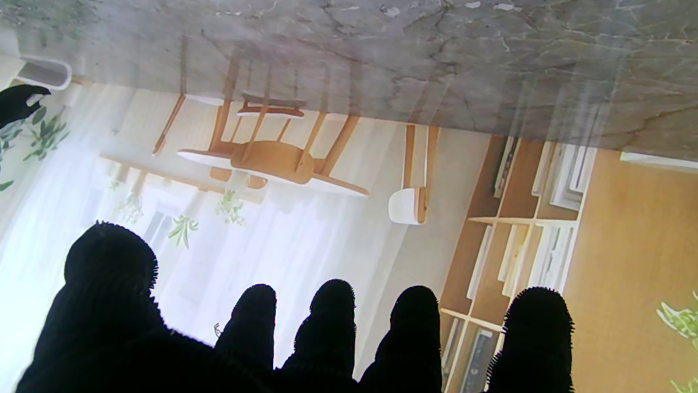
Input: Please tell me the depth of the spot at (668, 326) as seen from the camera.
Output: I'd estimate 0.354 metres.
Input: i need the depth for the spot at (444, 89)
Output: The spot at (444, 89) sits about 0.345 metres away.
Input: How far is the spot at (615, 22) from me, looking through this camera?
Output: Somewhere near 0.197 metres.
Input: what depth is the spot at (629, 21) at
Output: Estimated at 0.194 metres.
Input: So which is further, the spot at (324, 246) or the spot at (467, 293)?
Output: It's the spot at (324, 246).
